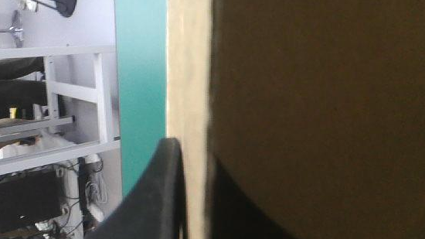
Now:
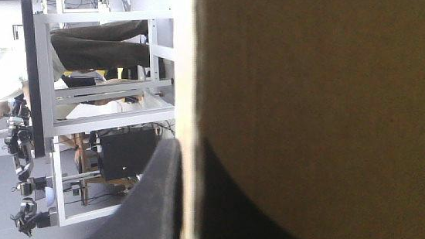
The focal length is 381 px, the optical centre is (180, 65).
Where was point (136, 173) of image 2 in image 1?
[36, 221]
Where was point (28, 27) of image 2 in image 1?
out of view
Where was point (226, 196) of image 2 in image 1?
on the gripper
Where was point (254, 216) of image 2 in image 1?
on the gripper
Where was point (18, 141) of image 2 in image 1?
out of view
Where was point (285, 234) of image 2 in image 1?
on the gripper
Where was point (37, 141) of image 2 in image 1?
out of view
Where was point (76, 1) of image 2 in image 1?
out of view
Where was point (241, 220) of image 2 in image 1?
on the gripper
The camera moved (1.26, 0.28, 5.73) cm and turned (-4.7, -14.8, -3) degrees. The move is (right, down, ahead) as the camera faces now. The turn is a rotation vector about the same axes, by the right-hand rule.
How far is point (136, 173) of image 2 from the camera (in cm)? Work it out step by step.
Match in image 1: (36, 221)
Lens distortion: small
Without the rotation = (36, 221) rotated by (4.7, 14.8, 3) degrees = (137, 173)
Shift in x = 137 - 136 = 1 px, too small to triangulate
Depth by eye ≈ 386.5 cm
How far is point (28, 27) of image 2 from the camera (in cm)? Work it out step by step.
Match in image 1: out of view, so can't triangulate
Depth by eye ≈ 166.2 cm
